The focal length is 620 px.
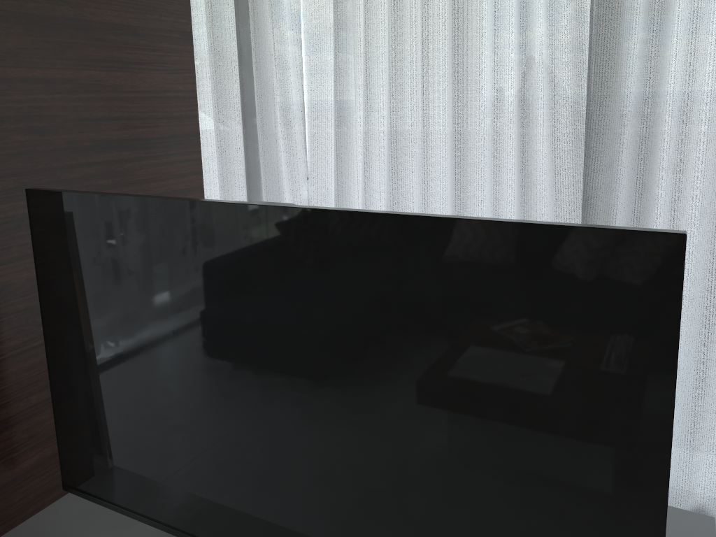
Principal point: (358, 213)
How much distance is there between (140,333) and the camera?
3.97 feet

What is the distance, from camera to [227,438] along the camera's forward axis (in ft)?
3.75

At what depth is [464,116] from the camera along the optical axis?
2193 mm

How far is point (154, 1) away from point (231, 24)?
1.00 m

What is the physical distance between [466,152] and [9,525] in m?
1.71

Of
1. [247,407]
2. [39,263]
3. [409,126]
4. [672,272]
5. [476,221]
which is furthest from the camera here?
[409,126]

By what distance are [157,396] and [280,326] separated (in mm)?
360

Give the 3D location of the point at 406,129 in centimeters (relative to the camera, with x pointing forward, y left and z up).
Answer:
(234, -18, 32)

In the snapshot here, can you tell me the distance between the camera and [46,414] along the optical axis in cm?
148

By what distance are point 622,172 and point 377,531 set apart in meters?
1.45

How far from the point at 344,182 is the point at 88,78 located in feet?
3.75

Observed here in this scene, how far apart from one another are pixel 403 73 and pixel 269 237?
56.2 inches

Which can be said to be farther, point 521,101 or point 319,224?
point 521,101

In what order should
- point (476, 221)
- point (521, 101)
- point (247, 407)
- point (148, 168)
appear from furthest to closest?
point (521, 101)
point (148, 168)
point (247, 407)
point (476, 221)

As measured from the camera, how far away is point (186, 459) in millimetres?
1208

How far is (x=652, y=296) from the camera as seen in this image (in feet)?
2.48

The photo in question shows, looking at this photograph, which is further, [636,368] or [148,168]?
[148,168]

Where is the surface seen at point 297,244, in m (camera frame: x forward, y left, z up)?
(0.99, 0.10, -0.05)

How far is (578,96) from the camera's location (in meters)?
2.02

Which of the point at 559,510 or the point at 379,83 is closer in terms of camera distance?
the point at 559,510

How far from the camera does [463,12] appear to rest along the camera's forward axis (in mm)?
2127

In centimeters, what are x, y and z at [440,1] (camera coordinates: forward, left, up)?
(223, -30, 77)

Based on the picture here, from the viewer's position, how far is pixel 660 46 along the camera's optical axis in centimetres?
183
